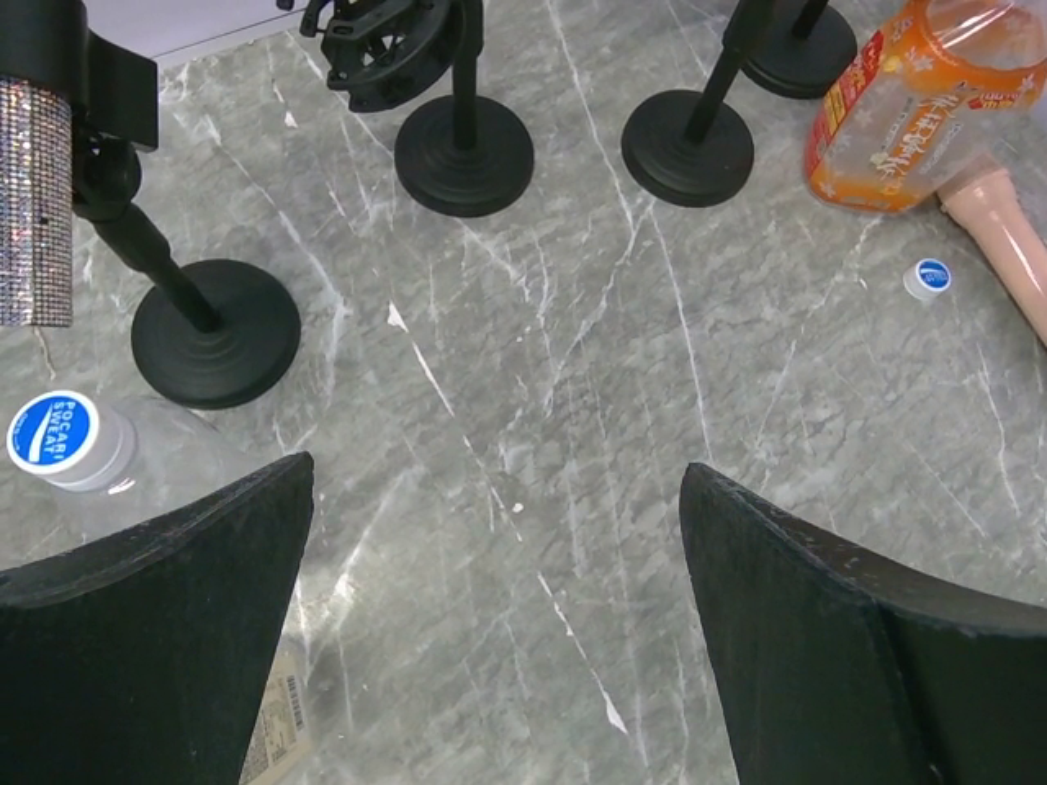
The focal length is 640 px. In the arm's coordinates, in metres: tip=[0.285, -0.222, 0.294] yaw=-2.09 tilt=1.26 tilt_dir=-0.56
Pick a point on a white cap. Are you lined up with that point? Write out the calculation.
White cap: at (67, 440)
Going straight down, the gripper lands at: (467, 583)
Error right in the picture ≈ -0.137 m
Error up in the picture ≈ 0.023 m
Picture right, in the arm's axes = (cos(yaw), sin(yaw)) = (cos(-2.09), sin(-2.09)) = (-0.496, -0.868)
Picture up, in the arm's axes = (-sin(yaw), cos(yaw)) = (0.868, -0.496)
Move = error right * picture right + error up * picture up = -0.137 * (-0.496, -0.868) + 0.023 * (0.868, -0.496) = (0.088, 0.108) m
Goal = tip + move = (0.285, -0.222) + (0.088, 0.108) = (0.373, -0.114) m
Length of the move = sqrt(0.088^2 + 0.108^2) = 0.139 m
Lined up (within 0.02 m)? 0.139 >= 0.02, so no
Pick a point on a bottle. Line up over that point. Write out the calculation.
Bottle: at (954, 66)
Going straight down, the gripper lands at: (467, 583)
Error right in the picture ≈ 0.288 m
Error up in the picture ≈ 0.302 m
Picture right, in the arm's axes = (cos(yaw), sin(yaw)) = (cos(-2.09), sin(-2.09)) = (-0.496, -0.868)
Picture up, in the arm's axes = (-sin(yaw), cos(yaw)) = (0.868, -0.496)
Move = error right * picture right + error up * picture up = 0.288 * (-0.496, -0.868) + 0.302 * (0.868, -0.496) = (0.119, -0.400) m
Goal = tip + move = (0.285, -0.222) + (0.119, -0.400) = (0.404, -0.622) m
Length of the move = sqrt(0.119^2 + (-0.400)^2) = 0.417 m
Lined up before the move (within 0.02 m)? 0.417 >= 0.02, so no
